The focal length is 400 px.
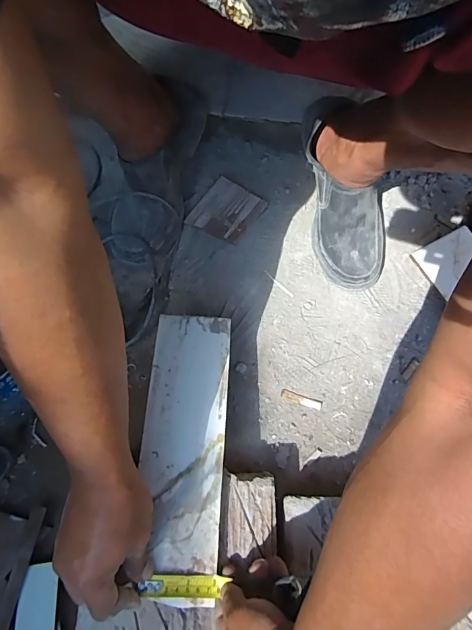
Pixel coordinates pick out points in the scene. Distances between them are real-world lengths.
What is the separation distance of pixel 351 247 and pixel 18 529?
55.2cm

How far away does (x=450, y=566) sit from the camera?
0.186 m

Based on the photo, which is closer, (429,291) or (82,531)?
(82,531)

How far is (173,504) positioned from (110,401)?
0.174 metres

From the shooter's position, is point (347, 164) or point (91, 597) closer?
point (91, 597)

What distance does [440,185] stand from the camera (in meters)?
0.632

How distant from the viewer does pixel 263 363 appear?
0.555 metres

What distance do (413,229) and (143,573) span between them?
0.575 metres

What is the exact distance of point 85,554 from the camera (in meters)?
0.329

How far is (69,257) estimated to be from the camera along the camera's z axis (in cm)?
25.5

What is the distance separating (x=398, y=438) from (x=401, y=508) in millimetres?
37

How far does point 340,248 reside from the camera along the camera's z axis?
1.852 ft

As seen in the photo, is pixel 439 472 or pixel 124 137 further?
pixel 124 137

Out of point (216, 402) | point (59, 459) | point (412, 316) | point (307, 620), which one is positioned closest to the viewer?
point (307, 620)

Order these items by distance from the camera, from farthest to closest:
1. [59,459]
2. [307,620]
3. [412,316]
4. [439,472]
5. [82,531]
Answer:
[412,316], [59,459], [82,531], [307,620], [439,472]

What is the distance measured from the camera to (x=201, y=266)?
23.35 inches

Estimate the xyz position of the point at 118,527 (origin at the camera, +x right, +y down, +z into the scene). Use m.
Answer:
(-0.099, 0.178, 0.335)

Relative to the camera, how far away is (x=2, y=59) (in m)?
0.179

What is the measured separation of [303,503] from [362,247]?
349 millimetres

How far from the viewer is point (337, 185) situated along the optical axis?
20.48 inches

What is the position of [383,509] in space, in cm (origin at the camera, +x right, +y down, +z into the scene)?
(7.8, 10.3, 21.1)

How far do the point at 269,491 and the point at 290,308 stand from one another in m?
0.250

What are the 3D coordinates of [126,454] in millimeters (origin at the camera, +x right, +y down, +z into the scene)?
(-92, 116, 334)
